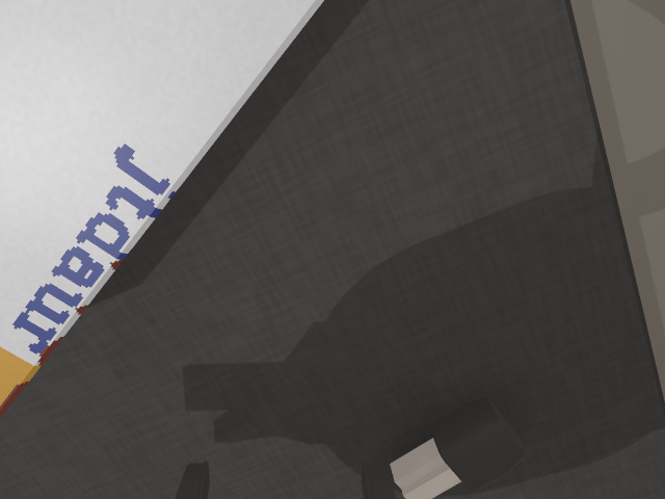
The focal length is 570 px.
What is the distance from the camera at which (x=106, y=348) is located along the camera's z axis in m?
0.139

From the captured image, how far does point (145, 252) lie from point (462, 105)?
0.078 meters

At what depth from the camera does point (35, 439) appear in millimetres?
147

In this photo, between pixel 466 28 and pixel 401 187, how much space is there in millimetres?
35

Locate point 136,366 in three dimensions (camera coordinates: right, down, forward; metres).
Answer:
(-0.050, 0.030, 0.141)

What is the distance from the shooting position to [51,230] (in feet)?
0.226

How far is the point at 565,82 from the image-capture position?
0.409 feet

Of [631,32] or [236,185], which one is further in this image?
[631,32]

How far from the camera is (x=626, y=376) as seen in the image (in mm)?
159

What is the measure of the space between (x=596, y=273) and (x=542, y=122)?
0.140 ft

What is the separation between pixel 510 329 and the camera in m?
0.149

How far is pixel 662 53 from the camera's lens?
98.7 centimetres

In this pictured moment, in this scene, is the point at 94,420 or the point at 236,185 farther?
the point at 94,420

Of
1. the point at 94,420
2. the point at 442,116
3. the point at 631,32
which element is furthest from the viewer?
the point at 631,32

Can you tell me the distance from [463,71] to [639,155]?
3.548 ft

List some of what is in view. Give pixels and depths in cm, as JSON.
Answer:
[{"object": "box", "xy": [21, 187], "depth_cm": 6.6}]

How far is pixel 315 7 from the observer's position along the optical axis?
6.3 cm

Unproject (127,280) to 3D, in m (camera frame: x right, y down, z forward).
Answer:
(-0.048, 0.007, 0.132)
